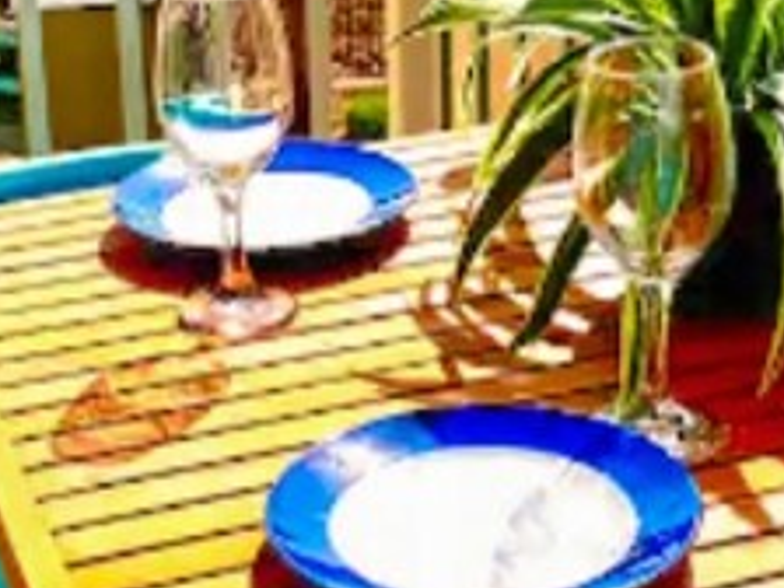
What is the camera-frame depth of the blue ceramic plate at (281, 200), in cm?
181.7
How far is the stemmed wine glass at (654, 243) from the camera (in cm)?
139.0
